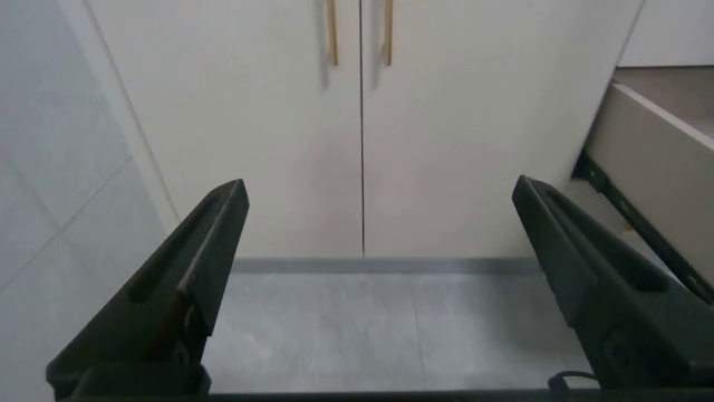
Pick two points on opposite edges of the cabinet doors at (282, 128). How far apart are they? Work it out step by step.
Actual size ~ 39.6 cm
Edges: (142, 128), (360, 128)
Apparent size = 360 - 142 = 218 px
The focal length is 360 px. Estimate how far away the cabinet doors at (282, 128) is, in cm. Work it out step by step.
Distance from the camera = focal length * actual size / apparent size = 360 * 39.6 / 218 = 65.4 cm
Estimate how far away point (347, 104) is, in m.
0.616
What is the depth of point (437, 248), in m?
0.837
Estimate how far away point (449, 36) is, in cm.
54.1
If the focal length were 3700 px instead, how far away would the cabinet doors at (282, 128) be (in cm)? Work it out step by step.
Distance from the camera = focal length * actual size / apparent size = 3700 * 39.6 / 218 = 672.1 cm
